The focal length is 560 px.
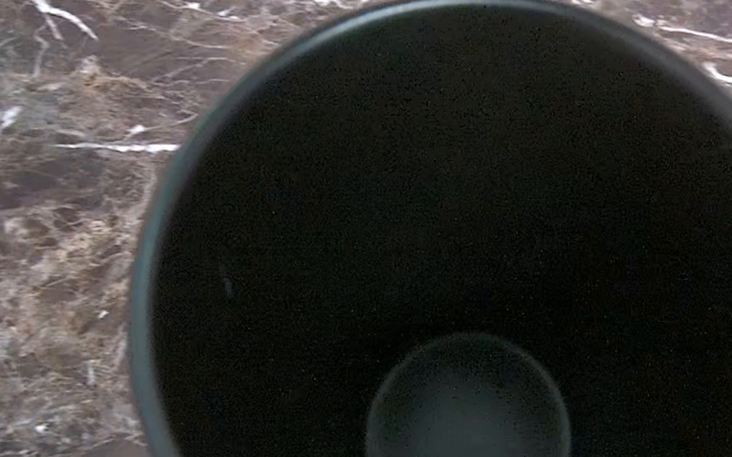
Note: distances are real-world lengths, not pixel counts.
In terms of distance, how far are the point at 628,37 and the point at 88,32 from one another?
1.464 ft

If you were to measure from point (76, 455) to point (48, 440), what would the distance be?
1.6 cm

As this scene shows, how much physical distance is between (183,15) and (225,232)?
413 millimetres

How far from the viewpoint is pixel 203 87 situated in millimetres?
423

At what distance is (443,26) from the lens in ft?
0.300

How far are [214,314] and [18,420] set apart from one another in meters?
0.277

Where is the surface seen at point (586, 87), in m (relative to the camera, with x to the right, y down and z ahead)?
(0.035, -0.021, 0.089)

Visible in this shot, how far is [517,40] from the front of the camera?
0.296 ft

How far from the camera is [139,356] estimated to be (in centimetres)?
6.8

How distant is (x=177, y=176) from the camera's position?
0.079 m

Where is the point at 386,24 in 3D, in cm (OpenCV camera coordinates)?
(0.4, -2.8, 9.0)

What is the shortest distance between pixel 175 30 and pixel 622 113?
0.419 m

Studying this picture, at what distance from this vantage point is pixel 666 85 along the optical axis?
0.256 ft

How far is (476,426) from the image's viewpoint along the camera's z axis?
133 millimetres

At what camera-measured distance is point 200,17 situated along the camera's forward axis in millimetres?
460

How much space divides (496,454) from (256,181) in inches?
3.30

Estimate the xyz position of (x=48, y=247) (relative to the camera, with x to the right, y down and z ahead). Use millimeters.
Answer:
(-174, 14, 360)

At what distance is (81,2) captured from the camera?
474 mm
